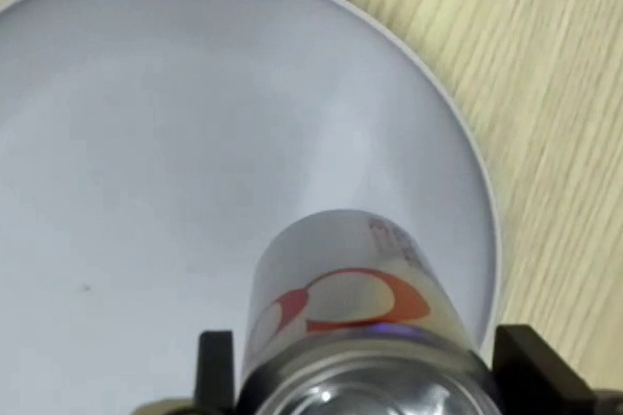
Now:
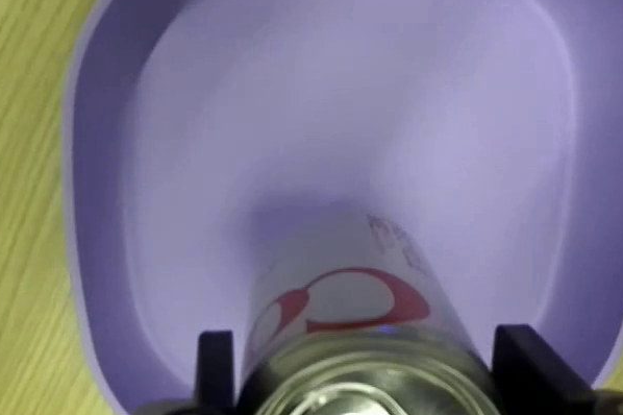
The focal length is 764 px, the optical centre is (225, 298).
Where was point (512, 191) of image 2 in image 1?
out of view
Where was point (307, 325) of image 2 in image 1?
moved
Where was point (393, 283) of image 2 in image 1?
moved
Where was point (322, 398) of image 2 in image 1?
moved
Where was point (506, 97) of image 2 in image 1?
out of view
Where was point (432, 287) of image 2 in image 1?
moved
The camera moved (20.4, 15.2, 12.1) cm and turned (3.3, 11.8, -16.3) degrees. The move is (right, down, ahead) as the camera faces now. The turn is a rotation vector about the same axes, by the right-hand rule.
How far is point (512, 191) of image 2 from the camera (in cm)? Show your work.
Match in image 1: out of view, so can't triangulate
Depth by eye ≈ 26.3 cm
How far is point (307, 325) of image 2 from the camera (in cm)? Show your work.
Match in image 1: it moved, so can't triangulate
Depth by eye ≈ 15.5 cm
